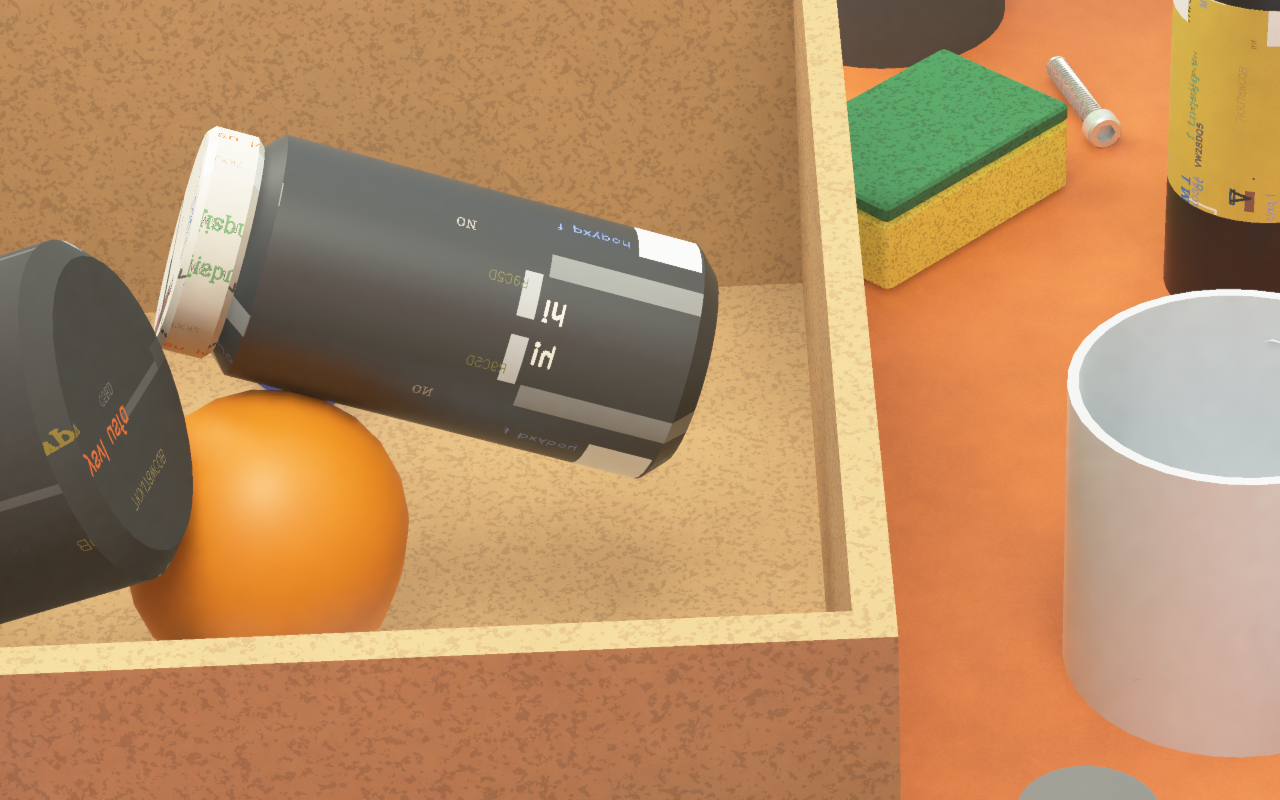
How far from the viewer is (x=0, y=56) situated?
1.13 m

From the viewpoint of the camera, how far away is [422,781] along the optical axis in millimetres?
784

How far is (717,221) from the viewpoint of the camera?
1163 mm

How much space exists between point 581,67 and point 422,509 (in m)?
0.15

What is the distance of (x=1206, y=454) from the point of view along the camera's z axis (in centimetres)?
103.0

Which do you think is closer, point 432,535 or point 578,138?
point 432,535

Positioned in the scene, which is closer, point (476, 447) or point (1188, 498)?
point (1188, 498)

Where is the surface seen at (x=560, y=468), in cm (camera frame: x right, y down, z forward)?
(-2.4, 2.1, 110.0)

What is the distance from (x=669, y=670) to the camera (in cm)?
76.6

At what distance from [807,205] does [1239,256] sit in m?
0.17

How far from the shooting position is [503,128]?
114.3cm

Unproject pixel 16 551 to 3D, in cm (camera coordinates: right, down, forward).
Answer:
(-14.9, 3.6, 86.4)

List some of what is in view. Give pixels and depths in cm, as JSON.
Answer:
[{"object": "bolt", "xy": [1085, 105], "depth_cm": 124.7}]

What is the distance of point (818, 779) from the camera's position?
784mm

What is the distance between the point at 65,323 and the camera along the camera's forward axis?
869 millimetres

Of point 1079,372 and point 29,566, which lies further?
point 1079,372

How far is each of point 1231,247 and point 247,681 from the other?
46.6 cm

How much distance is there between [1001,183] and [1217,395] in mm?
193
